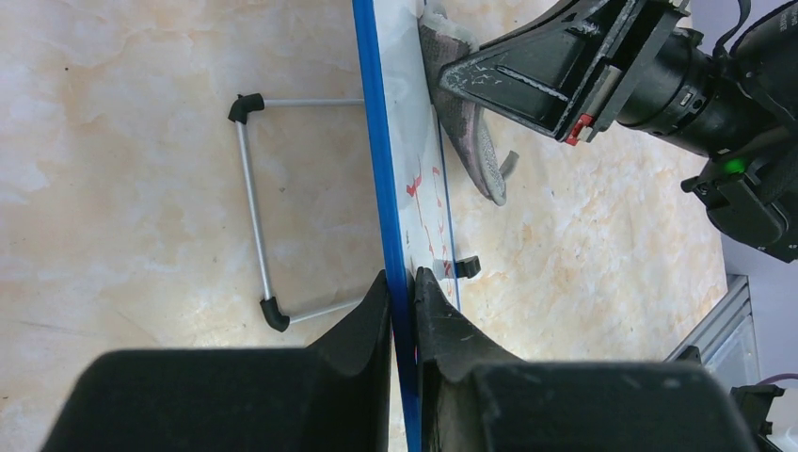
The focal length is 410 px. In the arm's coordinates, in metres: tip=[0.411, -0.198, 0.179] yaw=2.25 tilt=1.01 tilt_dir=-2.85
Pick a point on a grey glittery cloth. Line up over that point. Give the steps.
Grey glittery cloth: at (447, 40)
Going straight down, the gripper lands at: (405, 278)
Error right in the image ≈ 0.060 m
Error up in the image ≈ 0.128 m
Image right, in the arm's axes = (cos(yaw), sin(yaw)) = (cos(2.25), sin(2.25)) = (-0.628, 0.778)
Image up, in the arm's axes = (-sin(yaw), cos(yaw)) = (-0.778, -0.628)
Move = error right × image right + error up × image up = 0.060 × (-0.628, 0.778) + 0.128 × (-0.778, -0.628) = (-0.137, -0.034) m
Target = tip + move = (0.411, -0.198) + (-0.137, -0.034) = (0.274, -0.232) m
Distance to move = √((-0.137)² + (-0.034)²) = 0.141 m
Lined up already (within 0.02 m)? 0.141 ≥ 0.02, so no
